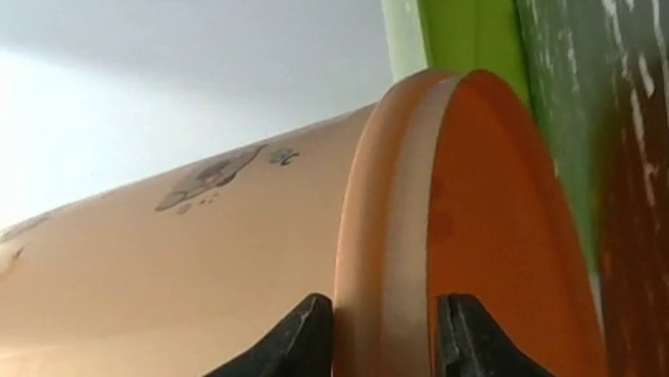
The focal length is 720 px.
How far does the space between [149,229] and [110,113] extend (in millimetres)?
841

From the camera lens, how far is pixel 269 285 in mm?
154

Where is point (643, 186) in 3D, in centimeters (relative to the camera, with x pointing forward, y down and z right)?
(16.9, -0.1, 7.6)

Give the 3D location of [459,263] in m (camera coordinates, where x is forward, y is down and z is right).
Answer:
(0.218, 0.023, 0.039)

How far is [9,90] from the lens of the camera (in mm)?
1012

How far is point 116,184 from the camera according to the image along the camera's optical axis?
98.5 centimetres

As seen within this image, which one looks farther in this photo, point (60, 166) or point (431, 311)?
point (60, 166)

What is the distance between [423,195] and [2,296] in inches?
4.28

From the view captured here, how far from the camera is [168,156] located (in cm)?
96.6

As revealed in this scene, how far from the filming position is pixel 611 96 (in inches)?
7.55

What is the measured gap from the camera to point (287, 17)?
0.921 m

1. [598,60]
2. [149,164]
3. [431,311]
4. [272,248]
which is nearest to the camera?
[431,311]

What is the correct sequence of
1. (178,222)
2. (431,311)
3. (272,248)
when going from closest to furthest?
1. (431,311)
2. (272,248)
3. (178,222)

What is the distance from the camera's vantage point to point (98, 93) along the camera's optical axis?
98.3 centimetres

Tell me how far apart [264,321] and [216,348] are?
11 millimetres

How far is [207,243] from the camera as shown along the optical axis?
0.170 metres

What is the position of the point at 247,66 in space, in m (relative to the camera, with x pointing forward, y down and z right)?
(0.936, -0.152, -0.106)

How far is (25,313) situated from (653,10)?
0.154 m

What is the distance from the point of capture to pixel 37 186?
1.012m

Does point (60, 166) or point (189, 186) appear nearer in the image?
point (189, 186)

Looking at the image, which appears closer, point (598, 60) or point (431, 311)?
point (431, 311)

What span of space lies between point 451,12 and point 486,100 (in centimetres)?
39.5

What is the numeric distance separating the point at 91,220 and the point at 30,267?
0.061 ft
